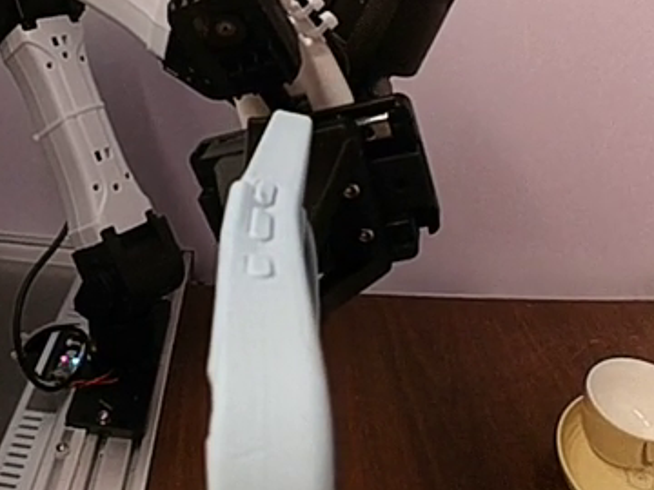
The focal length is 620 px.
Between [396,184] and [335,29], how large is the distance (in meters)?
0.09

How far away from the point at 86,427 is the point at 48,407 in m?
0.05

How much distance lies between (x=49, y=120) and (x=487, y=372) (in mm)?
489

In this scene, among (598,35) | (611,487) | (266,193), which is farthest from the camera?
(598,35)

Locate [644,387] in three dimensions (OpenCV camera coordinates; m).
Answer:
(0.301, 0.138, 0.525)

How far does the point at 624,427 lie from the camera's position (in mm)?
474

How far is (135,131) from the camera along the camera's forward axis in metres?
0.67

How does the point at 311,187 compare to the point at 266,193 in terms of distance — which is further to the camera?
the point at 311,187

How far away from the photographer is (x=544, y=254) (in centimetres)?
80.3

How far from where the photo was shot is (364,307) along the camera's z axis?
0.71m

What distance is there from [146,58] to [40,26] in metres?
0.19

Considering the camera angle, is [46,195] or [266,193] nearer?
[266,193]

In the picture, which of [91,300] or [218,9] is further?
[91,300]

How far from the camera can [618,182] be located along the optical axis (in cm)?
76.7

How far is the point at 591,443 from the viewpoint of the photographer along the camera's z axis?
20.37 inches

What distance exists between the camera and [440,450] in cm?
52.6

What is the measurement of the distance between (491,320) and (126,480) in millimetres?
453

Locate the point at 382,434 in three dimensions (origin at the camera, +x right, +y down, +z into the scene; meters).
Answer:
(0.051, 0.170, 0.536)

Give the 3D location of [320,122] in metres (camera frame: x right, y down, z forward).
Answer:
(-0.002, -0.050, 0.248)

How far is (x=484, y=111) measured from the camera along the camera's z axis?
70.2 centimetres

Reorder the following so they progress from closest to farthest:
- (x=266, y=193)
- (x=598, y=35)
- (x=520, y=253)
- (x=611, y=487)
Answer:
1. (x=266, y=193)
2. (x=611, y=487)
3. (x=598, y=35)
4. (x=520, y=253)

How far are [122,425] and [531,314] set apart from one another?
1.619ft

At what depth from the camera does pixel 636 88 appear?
2.320 feet
